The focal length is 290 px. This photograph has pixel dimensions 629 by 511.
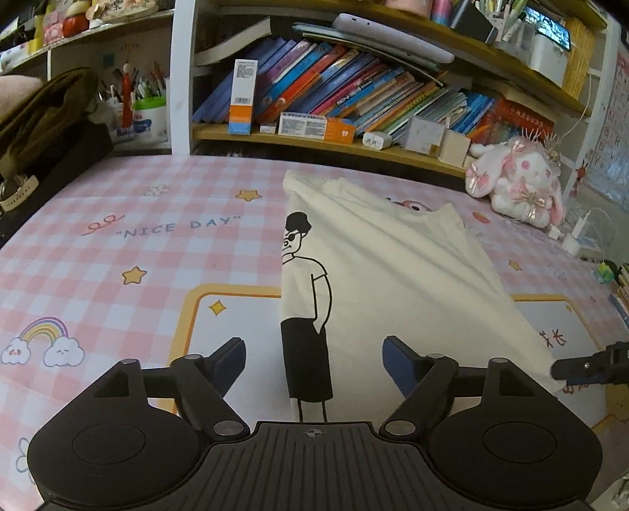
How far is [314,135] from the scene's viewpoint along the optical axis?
513 millimetres

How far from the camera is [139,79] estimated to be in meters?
0.532

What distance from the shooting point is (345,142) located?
0.525 meters

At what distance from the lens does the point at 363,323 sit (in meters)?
0.224

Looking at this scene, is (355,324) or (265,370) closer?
(265,370)

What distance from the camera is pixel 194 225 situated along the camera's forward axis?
1.037ft

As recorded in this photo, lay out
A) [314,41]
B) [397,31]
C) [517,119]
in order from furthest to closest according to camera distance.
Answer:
[517,119], [314,41], [397,31]

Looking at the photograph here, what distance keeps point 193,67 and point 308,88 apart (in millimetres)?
225

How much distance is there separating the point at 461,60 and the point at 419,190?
0.375 meters

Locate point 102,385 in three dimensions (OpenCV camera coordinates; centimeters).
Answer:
(-6.5, 3.5, 6.6)

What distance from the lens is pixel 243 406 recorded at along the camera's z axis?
0.170m

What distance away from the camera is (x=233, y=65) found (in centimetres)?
46.9

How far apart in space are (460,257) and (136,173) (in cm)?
49.8

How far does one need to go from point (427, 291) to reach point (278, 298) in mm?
133

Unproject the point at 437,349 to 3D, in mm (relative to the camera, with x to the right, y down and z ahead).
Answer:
(97, 63, 212)

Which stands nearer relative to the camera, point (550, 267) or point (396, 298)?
point (396, 298)

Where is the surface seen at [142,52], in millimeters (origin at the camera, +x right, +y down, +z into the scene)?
(-484, -607, 539)

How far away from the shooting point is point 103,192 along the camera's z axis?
35.7 cm

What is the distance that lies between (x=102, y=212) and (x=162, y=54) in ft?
1.855

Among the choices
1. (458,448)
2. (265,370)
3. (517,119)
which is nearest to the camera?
(458,448)

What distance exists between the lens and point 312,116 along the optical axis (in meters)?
0.506

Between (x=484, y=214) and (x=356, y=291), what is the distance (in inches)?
15.64

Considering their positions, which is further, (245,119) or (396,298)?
(245,119)
